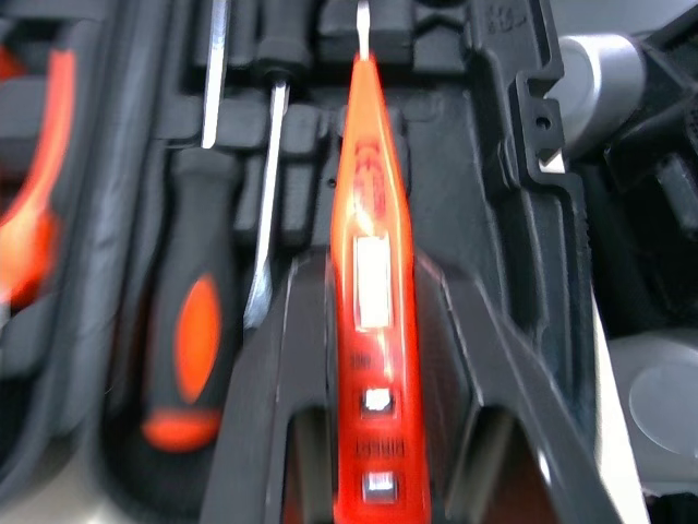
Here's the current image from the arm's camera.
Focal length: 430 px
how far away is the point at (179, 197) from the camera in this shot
Looks like 13.6cm.
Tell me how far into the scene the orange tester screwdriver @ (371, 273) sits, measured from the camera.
Roughly 8.7cm from the viewpoint.
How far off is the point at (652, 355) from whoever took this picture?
Estimated at 27.6cm.
